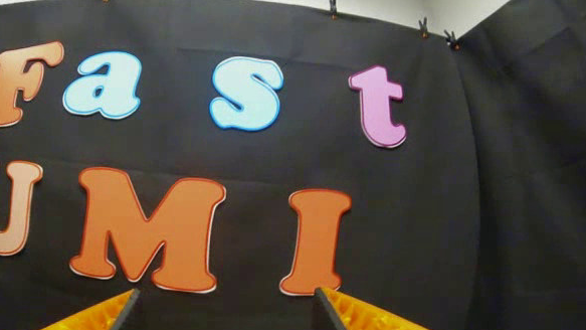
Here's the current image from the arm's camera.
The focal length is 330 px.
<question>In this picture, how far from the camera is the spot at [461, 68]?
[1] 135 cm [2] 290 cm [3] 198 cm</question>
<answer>[1]</answer>
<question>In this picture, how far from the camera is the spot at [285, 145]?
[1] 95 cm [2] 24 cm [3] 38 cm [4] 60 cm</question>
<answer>[1]</answer>
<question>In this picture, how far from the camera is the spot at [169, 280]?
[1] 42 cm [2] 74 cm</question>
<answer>[2]</answer>
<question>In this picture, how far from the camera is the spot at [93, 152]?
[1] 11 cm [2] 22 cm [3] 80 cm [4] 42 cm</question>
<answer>[3]</answer>
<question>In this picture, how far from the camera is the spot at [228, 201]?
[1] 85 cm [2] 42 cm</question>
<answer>[1]</answer>
